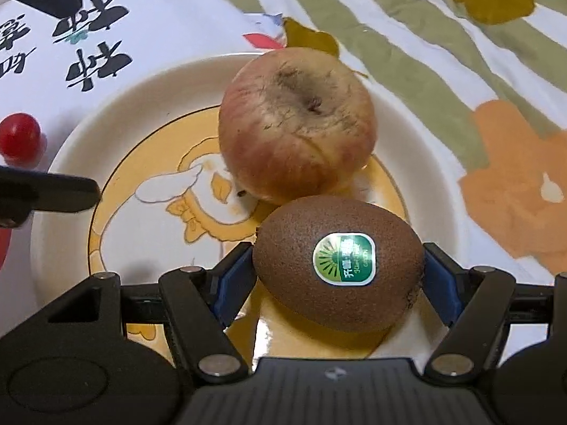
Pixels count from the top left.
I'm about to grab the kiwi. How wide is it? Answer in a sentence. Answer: That'd be about 56 mm.
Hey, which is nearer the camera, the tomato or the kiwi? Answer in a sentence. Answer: I'd say the kiwi.
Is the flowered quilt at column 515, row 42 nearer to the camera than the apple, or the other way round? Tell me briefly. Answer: The apple, it seems.
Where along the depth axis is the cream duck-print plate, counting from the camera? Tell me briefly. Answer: Somewhere near 170 mm.
